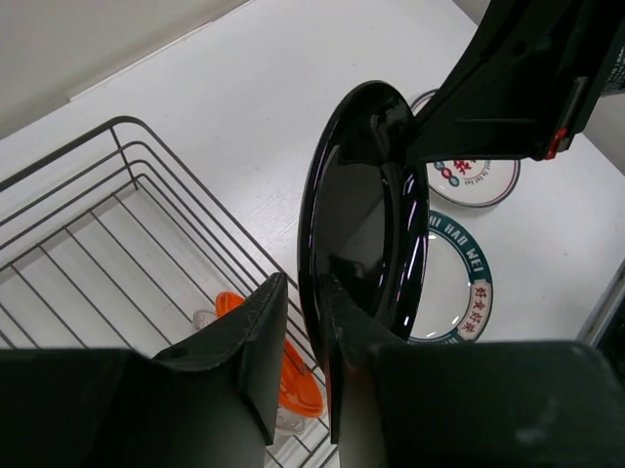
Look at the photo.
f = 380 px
### Work out how far the surface at [546, 415] is from the camera's viewpoint. Measure in inches.
1.2 inches

### Quick one: the surface at [576, 331] or the surface at [468, 79], which is farther out from the camera?
The surface at [576, 331]

### Range to the surface at [579, 92]? Measure in inches.
8.1 inches

### does the surface at [438, 58] sit closer to the lens than the surface at [361, 256] does
No

### Less than 26 inches from the camera: is that where the surface at [507, 331] is?
Yes

### How much distance lies between the surface at [546, 415] and the surface at [468, 79], point to point? Measure in inches.
8.5 inches

